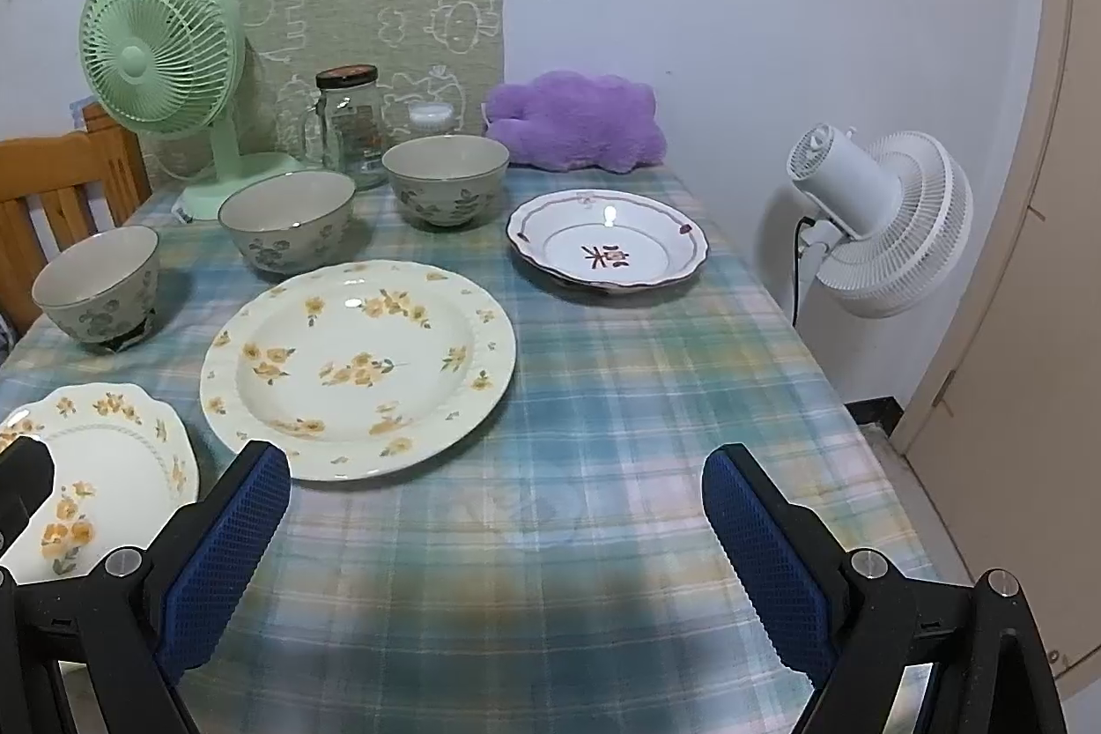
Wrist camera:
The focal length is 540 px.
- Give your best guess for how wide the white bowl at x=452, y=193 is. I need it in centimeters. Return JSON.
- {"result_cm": 10.3}
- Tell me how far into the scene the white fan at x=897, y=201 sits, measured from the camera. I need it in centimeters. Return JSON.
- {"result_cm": 57.6}
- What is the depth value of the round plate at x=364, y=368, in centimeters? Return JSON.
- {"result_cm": 36.3}
